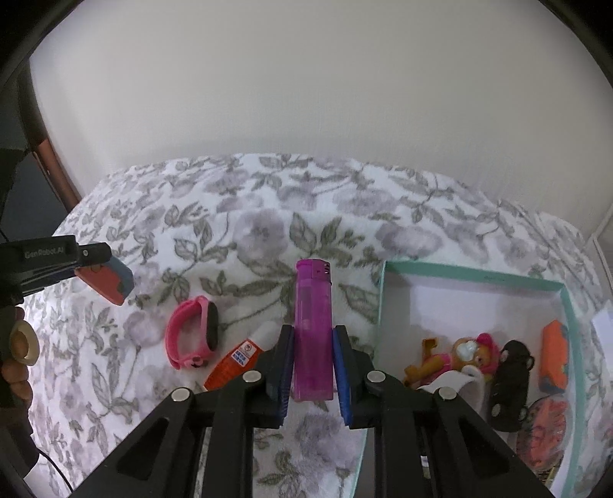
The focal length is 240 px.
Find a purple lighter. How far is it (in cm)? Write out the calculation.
Position in the image: (312, 326)
Opposite edges: (295, 330), (331, 330)
Size in pixels = 331 - 295 = 36 px
Physical size ≈ 1.9 cm
Distance from the camera = focal length * physical size / size in pixels = 240 * 1.9 / 36 = 12.7 cm
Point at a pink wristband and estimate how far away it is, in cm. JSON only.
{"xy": [194, 333], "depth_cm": 18.9}
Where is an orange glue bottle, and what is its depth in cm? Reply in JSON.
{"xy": [240, 360], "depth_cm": 15.5}
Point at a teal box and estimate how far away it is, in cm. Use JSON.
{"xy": [460, 269], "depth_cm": 17.3}
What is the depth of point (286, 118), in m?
0.326
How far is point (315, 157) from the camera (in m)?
0.345
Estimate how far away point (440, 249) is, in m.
0.217
